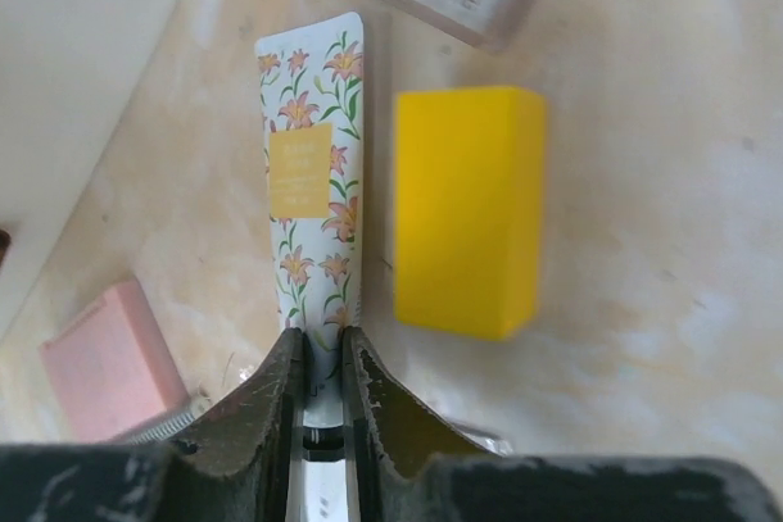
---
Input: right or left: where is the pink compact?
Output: left
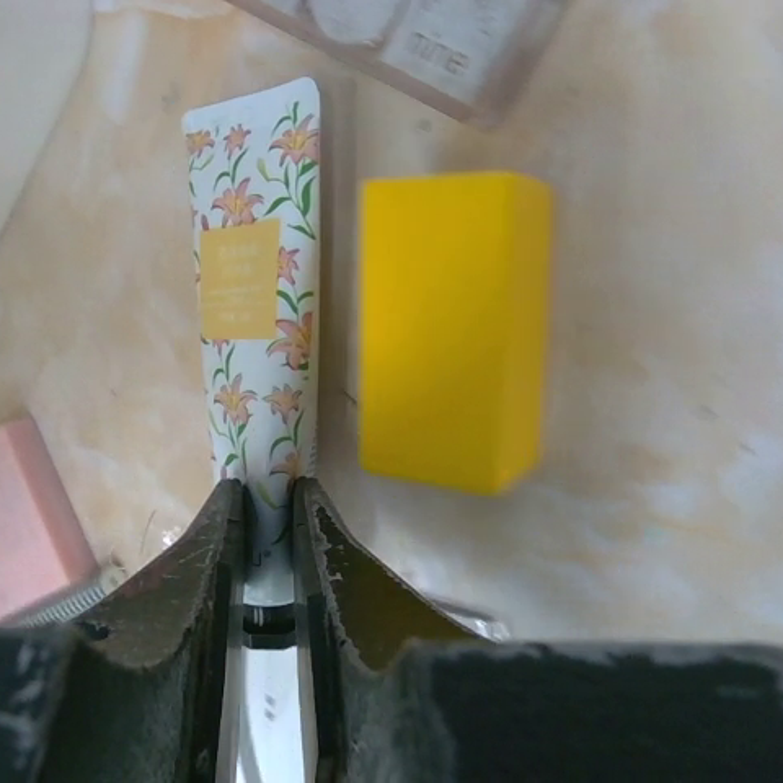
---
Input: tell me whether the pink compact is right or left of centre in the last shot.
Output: left
